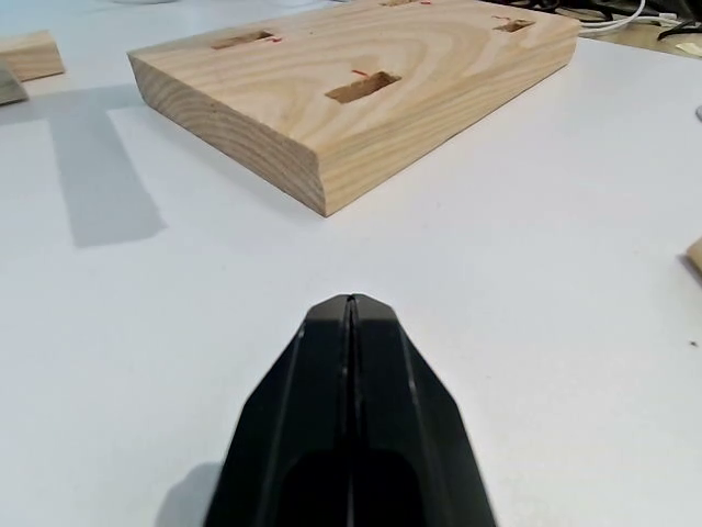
- Could you check if the spot at (472,80) is closer to the camera than 40cm?
- yep
- From the camera, how far is the spot at (101,381), in cm?
- 8.5cm
- From the camera, how far is the spot at (72,156), in cm?
- 15.8cm
- Range to the spot at (663,278), in cm?
- 10.7cm
- What is the true 3D distance from the spot at (178,418) to the spot at (101,381), in cm?
- 2.4cm
- How far away from the viewer does the spot at (210,184) sit, in cm?
- 14.3cm
- Tell me how far into the scene the spot at (178,418) sits, measured from the camera. Give it in cm.
- 7.9cm
